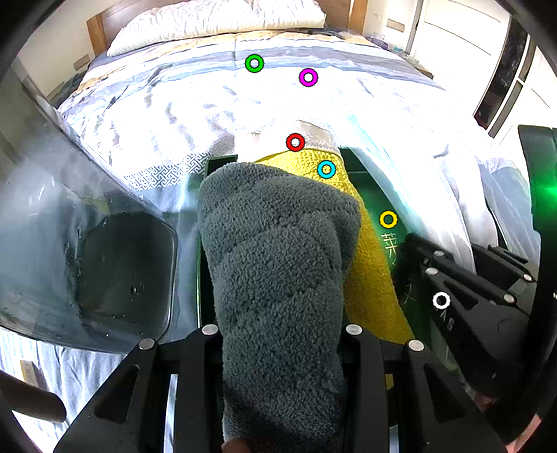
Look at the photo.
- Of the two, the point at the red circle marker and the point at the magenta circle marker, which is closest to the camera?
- The point at the red circle marker
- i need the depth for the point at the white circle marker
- 83 mm
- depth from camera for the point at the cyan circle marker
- 139 mm
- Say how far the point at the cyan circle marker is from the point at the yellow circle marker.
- 81 mm
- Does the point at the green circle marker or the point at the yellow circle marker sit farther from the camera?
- The point at the green circle marker
